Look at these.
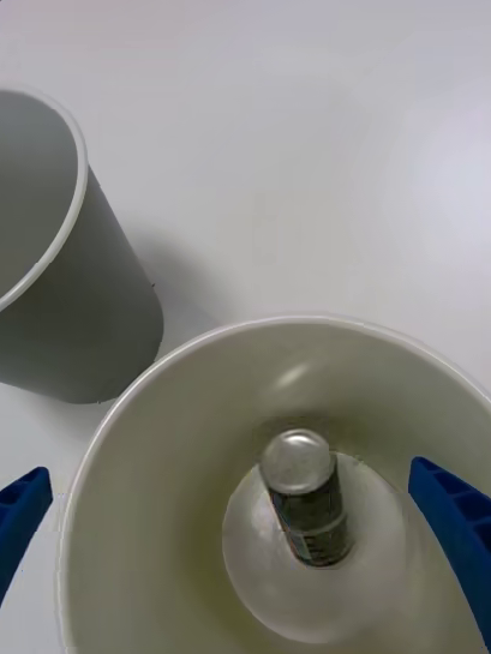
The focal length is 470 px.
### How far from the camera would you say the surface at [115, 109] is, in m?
0.639

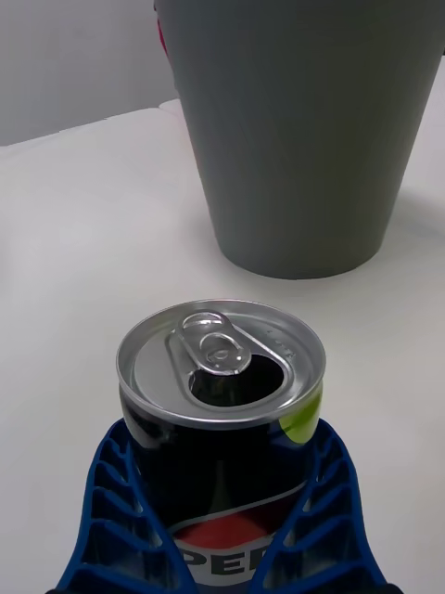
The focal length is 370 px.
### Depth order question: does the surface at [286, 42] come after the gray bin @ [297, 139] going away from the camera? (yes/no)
No.

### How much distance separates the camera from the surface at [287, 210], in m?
0.253

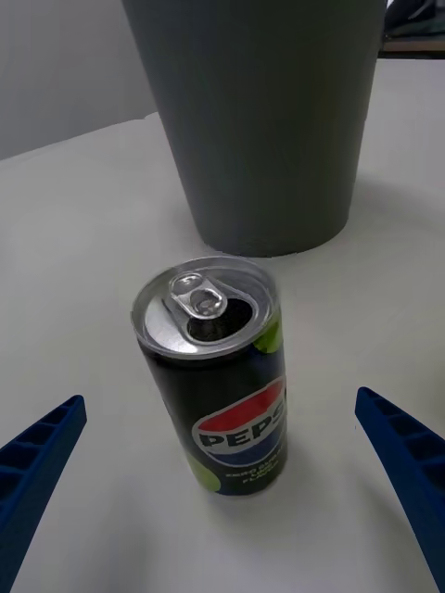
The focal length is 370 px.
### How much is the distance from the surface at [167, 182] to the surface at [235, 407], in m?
0.433

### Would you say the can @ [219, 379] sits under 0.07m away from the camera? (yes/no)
No.

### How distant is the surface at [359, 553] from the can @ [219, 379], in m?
0.105

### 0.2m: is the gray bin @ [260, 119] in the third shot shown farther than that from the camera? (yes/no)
Yes.

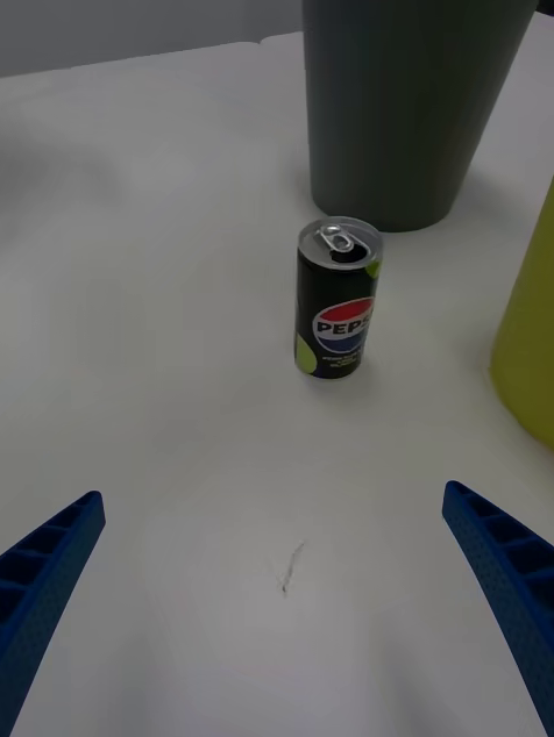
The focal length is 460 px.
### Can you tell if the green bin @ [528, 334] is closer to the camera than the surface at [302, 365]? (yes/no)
Yes.

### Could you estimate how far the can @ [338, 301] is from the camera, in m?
0.275

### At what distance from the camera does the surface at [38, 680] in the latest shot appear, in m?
0.205

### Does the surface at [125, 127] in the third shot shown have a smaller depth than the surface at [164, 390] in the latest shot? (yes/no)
No.

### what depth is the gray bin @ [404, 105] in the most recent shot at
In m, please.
0.361

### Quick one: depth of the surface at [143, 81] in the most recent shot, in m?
0.737

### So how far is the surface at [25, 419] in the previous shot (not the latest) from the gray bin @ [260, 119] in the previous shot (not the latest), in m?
0.243

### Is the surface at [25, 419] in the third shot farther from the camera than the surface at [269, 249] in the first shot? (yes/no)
No.

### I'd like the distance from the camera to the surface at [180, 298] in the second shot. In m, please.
0.297

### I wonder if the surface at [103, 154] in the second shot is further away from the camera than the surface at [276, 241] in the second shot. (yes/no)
Yes.

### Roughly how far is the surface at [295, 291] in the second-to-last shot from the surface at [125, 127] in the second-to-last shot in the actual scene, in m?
0.660

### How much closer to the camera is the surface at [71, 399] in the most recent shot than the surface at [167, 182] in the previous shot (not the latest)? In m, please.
0.190

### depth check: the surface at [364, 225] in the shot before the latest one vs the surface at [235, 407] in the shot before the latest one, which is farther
surface at [364, 225] in the shot before the latest one

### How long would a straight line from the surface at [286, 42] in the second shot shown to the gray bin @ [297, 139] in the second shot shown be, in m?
0.051

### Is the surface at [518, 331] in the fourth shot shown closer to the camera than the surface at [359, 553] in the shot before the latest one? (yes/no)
No.

